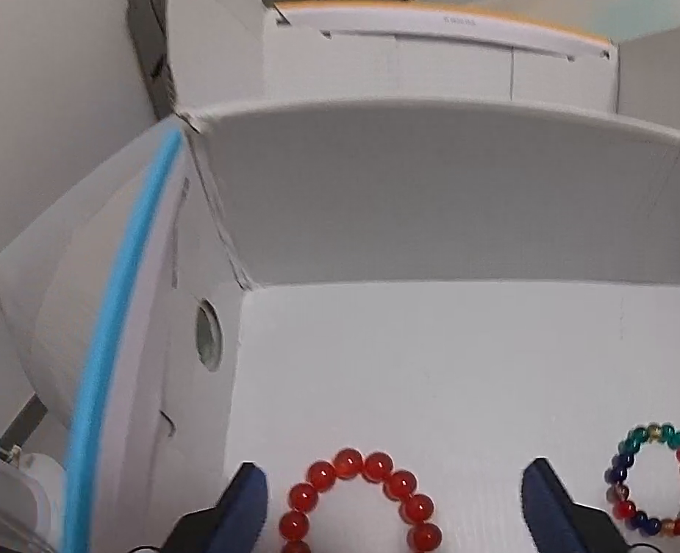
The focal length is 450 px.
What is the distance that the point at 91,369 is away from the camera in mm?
112

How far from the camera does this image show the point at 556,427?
0.205m

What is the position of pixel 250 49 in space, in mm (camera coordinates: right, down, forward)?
(-73, -179, 319)

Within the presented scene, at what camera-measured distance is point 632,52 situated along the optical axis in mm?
340

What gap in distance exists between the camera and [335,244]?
0.244 m

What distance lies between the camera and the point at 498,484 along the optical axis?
0.189 metres

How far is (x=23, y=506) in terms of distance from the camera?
61.4 centimetres

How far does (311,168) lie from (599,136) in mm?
135

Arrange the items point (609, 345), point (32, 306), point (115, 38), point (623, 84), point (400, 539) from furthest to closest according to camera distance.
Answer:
1. point (115, 38)
2. point (623, 84)
3. point (32, 306)
4. point (609, 345)
5. point (400, 539)

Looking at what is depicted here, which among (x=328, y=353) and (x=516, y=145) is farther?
(x=328, y=353)

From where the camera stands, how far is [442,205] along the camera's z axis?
0.729 feet

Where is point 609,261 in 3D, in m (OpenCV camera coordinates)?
(0.166, -0.016, 0.247)

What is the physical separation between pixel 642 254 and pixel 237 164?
0.785 feet

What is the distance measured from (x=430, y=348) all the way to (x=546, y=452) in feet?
0.275

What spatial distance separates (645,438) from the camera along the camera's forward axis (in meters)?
0.189

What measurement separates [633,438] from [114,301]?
0.796 ft

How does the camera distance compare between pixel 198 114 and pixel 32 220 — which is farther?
pixel 32 220

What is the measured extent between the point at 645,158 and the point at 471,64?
23.5cm

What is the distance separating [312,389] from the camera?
23.0cm

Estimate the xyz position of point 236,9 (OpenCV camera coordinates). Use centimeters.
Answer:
(-7.5, -18.7, 27.0)

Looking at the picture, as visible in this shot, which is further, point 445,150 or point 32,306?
point 32,306

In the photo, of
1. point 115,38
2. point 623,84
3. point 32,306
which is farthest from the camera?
point 115,38

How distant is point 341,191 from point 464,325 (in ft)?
0.335
